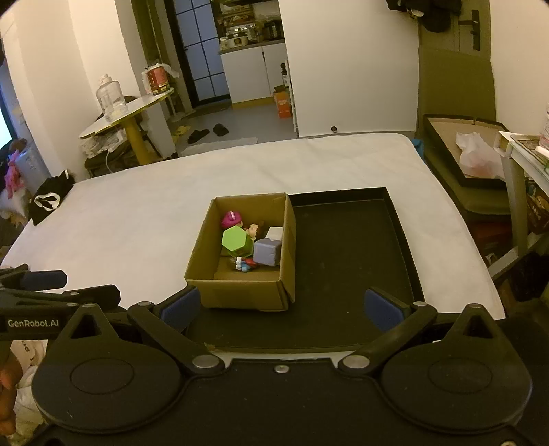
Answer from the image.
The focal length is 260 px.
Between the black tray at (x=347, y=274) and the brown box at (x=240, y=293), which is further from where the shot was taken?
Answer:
the black tray
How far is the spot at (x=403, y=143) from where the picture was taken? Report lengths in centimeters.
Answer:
~70.8 centimeters
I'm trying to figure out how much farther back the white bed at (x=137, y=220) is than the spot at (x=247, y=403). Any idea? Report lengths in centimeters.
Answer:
~59.2 centimeters
